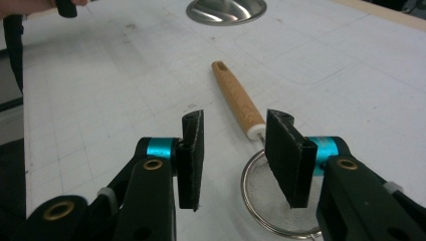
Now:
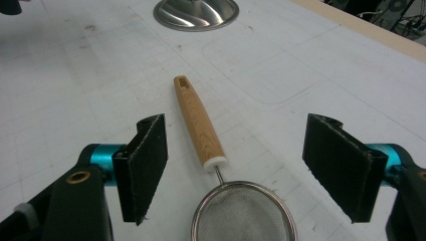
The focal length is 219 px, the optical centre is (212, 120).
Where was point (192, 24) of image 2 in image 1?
[223, 19]
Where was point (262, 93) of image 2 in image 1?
[296, 75]
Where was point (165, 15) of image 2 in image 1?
[197, 13]
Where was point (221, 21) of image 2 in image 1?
[249, 16]
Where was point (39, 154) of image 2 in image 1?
[97, 127]
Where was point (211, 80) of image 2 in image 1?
[246, 66]
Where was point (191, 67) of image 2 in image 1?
[226, 55]
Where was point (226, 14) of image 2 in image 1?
[254, 10]
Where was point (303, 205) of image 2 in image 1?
hidden
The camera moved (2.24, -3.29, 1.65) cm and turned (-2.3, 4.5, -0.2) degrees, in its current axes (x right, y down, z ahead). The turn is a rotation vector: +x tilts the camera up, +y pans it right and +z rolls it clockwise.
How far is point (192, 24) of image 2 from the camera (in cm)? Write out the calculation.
In image 1: (223, 19)
Lens distortion: small
Corrected for the turn = (223, 19) rotated by (2.3, -4.5, 0.2) degrees = (206, 8)
Disparity in y = 8 - 24 = -16 px
Pixels from centre = 8 - 120 = -112 px
Depth = (focal length · move down - pixels from centre · move ahead) / disparity = (219 · (-3.29) - (-112) · 1.65) / (-16) = (-720.51 - (-184.8)) / (-16) = -535.71 / (-16) = 33.5 cm
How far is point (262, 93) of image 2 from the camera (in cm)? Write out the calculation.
In image 1: (296, 75)
Lens distortion: small
Corrected for the turn = (296, 75) rotated by (2.3, -4.5, 0.2) degrees = (278, 67)
Disparity in y = 67 - 93 = -26 px
Pixels from centre = 67 - 120 = -53 px
Depth = (focal length · move down - pixels from centre · move ahead) / disparity = (219 · (-3.29) - (-53) · 1.65) / (-26) = (-720.51 - (-87.45)) / (-26) = -633.06 / (-26) = 24.3 cm
